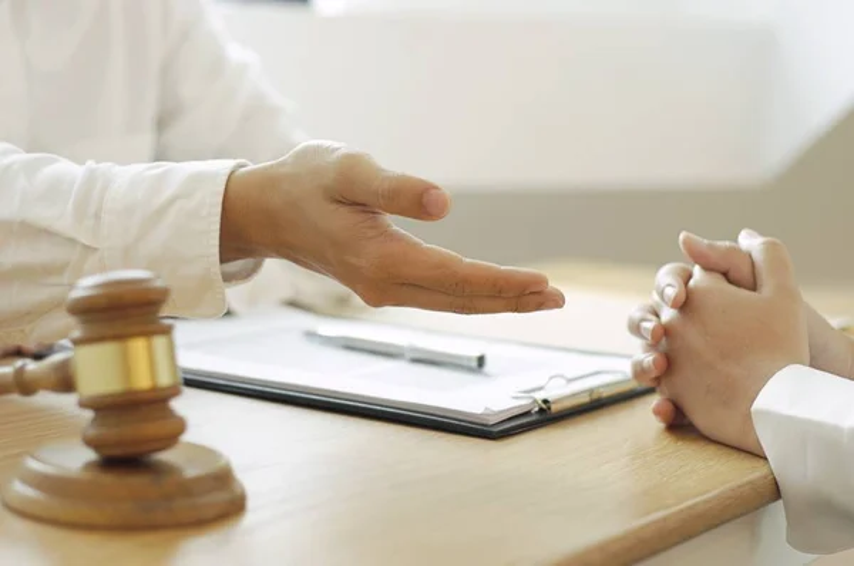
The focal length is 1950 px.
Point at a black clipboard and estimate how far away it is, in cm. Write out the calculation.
Pixel: (404, 414)
Endpoints: (187, 384), (644, 393)
Size in the image = √((644 − 187)² + (393 − 384)²) = 457 px
True size ≈ 23.5 cm
Distance from the camera = focal length × true size ÷ size in the image = 1950 × 23.5 ÷ 457 = 100.3 cm
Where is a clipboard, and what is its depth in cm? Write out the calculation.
Pixel: (424, 415)
Endpoints: (181, 360), (651, 390)
Size in the image = √((651 − 181)² + (390 − 360)²) = 471 px
True size ≈ 25.2 cm
Distance from the camera = focal length × true size ÷ size in the image = 1950 × 25.2 ÷ 471 = 104.3 cm
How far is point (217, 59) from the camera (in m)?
1.388
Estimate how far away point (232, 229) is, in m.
0.998
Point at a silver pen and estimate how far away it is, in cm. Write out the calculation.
Pixel: (400, 349)
Endpoints: (306, 333), (486, 363)
Size in the image = √((486 − 306)² + (363 − 333)²) = 182 px
True size ≈ 10.6 cm
Distance from the camera = focal length × true size ÷ size in the image = 1950 × 10.6 ÷ 182 = 113.6 cm
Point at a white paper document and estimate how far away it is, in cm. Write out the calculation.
Pixel: (385, 376)
Endpoints: (175, 342), (624, 380)
Size in the image = √((624 − 175)² + (380 − 342)²) = 451 px
True size ≈ 25.3 cm
Distance from the camera = focal length × true size ÷ size in the image = 1950 × 25.3 ÷ 451 = 109.4 cm
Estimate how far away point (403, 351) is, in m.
1.133
